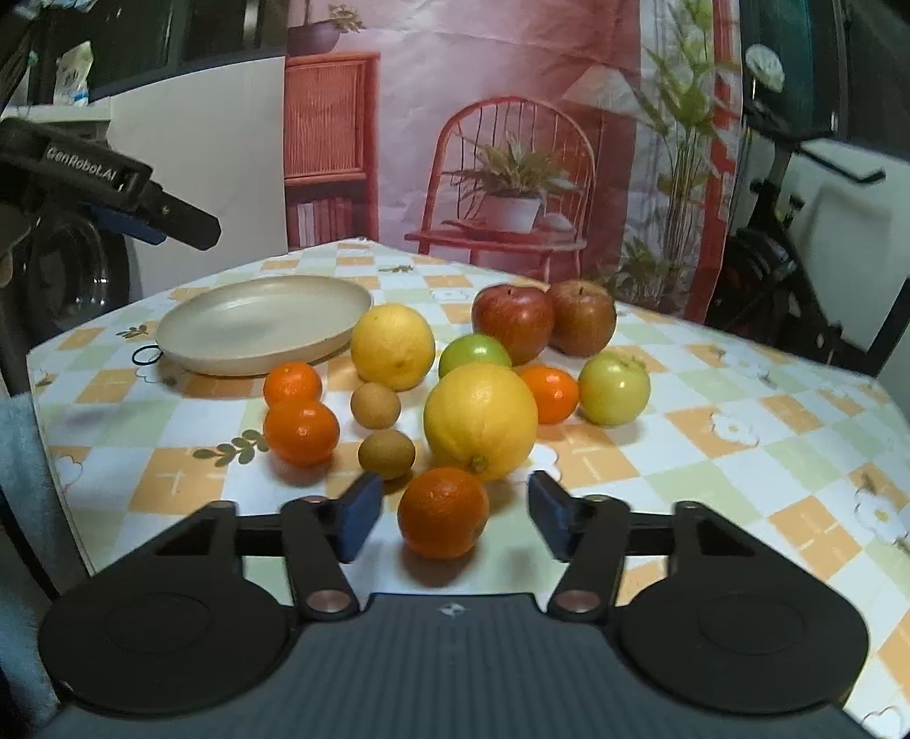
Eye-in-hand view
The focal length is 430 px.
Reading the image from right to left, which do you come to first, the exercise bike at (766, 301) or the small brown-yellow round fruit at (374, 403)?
the exercise bike

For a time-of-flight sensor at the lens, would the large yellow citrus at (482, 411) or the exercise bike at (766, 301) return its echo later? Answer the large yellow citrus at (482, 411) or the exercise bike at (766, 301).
the exercise bike

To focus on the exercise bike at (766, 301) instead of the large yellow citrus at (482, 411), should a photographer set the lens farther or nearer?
farther

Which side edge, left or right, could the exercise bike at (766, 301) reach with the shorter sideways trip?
right

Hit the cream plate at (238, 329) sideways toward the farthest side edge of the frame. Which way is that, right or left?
right

